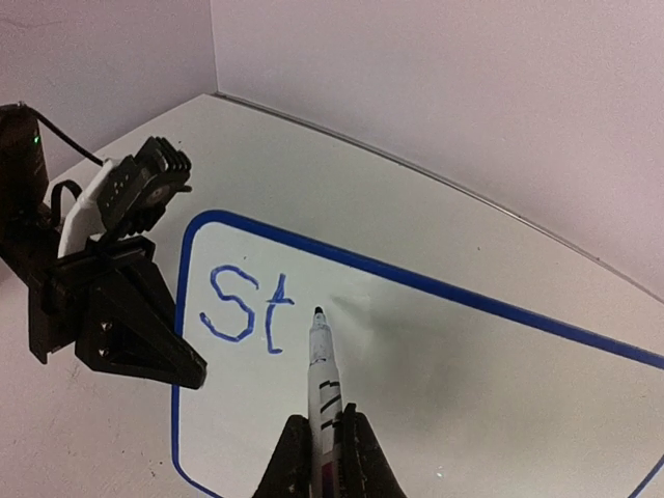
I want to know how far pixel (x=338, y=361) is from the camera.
15.6 centimetres
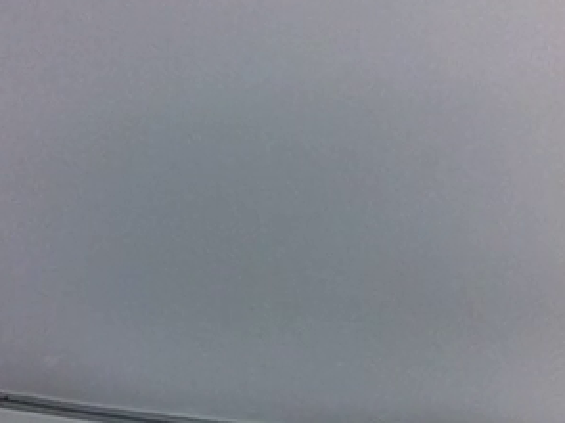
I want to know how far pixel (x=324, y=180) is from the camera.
64.5 centimetres
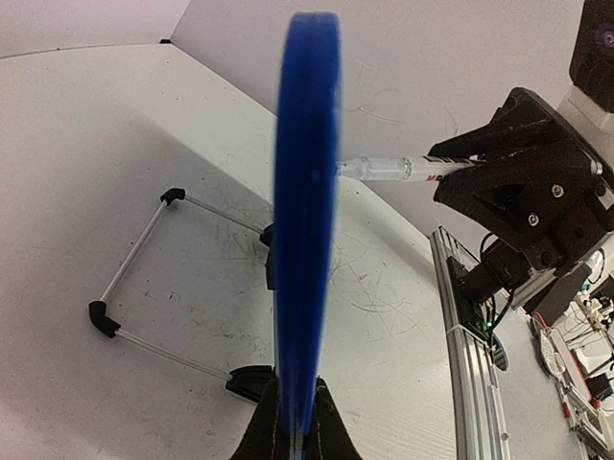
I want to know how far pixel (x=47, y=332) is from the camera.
14.7 centimetres
